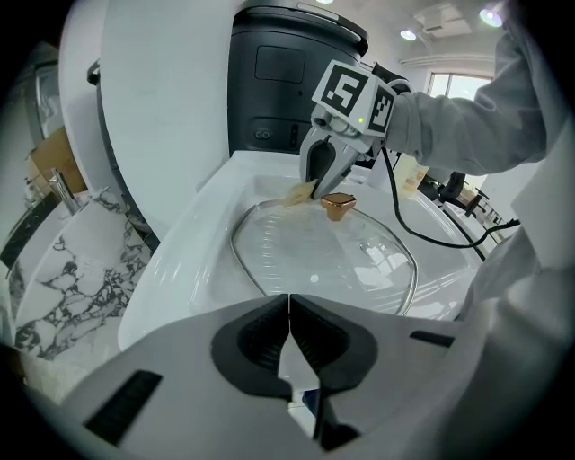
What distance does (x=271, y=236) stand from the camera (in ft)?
0.715

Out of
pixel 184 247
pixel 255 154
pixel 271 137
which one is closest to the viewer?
pixel 184 247

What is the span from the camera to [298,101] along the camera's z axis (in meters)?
0.371

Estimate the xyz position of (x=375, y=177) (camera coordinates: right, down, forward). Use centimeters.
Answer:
(26.6, -15.2, 36.1)

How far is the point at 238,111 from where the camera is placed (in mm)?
368

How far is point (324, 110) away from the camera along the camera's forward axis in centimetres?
13.9

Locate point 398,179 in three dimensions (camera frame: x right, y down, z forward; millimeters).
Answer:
(362, -158, 364)

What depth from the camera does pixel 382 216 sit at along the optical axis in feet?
1.349

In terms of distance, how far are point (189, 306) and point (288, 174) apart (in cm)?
33.2

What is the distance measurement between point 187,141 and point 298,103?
15.80 inches

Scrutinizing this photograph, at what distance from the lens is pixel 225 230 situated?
7.11 inches

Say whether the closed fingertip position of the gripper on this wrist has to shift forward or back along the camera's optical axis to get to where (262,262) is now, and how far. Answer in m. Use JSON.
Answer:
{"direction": "forward", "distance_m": 0.059}

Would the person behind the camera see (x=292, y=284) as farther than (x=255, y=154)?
No

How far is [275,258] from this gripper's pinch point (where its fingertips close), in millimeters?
76

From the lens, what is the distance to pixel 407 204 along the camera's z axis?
0.394m

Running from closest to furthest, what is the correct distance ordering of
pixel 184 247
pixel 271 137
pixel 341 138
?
pixel 184 247
pixel 341 138
pixel 271 137

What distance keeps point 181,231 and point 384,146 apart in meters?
0.296

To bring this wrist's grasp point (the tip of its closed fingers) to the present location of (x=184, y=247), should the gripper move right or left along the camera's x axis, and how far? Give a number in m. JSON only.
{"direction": "left", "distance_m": 0.129}

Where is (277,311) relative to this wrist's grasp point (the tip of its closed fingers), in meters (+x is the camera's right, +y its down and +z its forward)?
(-0.017, 0.008, -0.020)

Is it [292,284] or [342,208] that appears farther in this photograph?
[342,208]

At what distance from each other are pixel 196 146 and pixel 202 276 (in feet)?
0.819

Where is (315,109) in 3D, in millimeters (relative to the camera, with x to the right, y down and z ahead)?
(36, -158, 147)

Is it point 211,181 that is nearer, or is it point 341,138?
point 341,138

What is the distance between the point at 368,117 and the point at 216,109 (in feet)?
1.159

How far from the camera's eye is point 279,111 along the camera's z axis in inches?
15.30

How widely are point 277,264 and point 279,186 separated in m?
0.227

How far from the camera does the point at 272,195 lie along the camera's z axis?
34.6 cm
